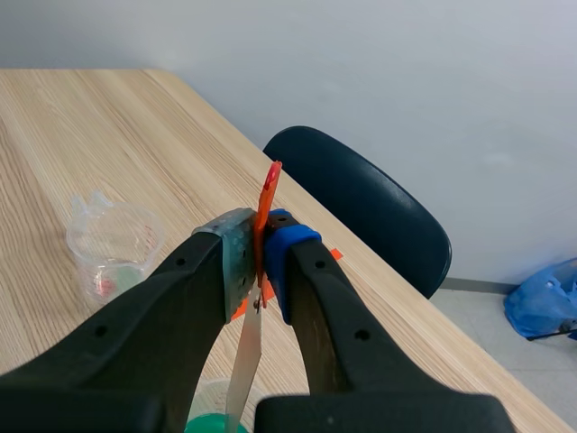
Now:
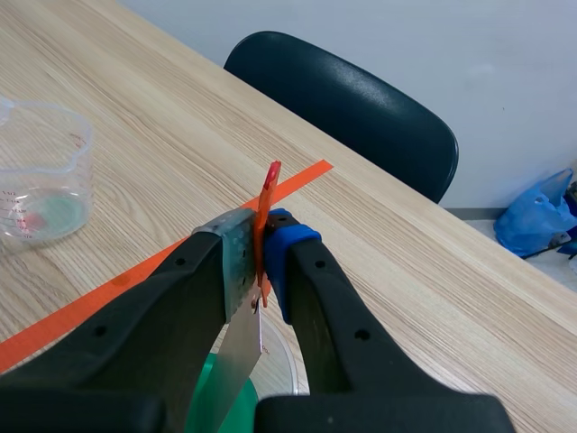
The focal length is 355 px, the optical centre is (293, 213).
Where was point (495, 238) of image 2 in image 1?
[504, 314]
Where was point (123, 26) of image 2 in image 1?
[185, 107]
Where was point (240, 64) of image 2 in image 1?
[276, 150]
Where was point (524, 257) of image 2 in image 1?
[531, 338]
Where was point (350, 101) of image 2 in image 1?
[365, 196]
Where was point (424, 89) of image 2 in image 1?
[442, 171]
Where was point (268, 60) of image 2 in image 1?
[301, 151]
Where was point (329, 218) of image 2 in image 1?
hidden
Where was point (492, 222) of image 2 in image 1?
[503, 297]
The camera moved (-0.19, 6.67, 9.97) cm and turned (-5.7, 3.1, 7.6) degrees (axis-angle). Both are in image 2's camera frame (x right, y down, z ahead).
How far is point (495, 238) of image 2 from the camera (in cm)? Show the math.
Same point in image 1: (504, 314)
Lens distortion: small
Without the rotation = (504, 314) rotated by (5.7, -3.1, -7.6) degrees = (484, 249)
Disparity in x = 484 - 495 = -11 px
Pixels from centre = 484 - 293 = 191 px
Depth = (focal length * move right - pixels from centre * move ahead) / disparity = (355 * (-0.19) - 191 * 9.97) / (-11) = (-67.45 - 1904.27) / (-11) = -1971.72 / (-11) = 179.2 cm
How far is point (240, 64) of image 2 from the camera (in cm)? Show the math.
Same point in image 1: (276, 150)
Lens distortion: small
Without the rotation = (276, 150) rotated by (5.7, -3.1, -7.6) degrees = (245, 117)
Disparity in y = 117 - 64 = 53 px
Pixels from centre = 117 - 213 = -96 px
Depth = (focal length * move down - pixels from centre * move ahead) / disparity = (355 * 6.67 - (-96) * 9.97) / 53 = (2367.85 - (-957.12)) / 53 = 3324.97 / 53 = 62.7 cm
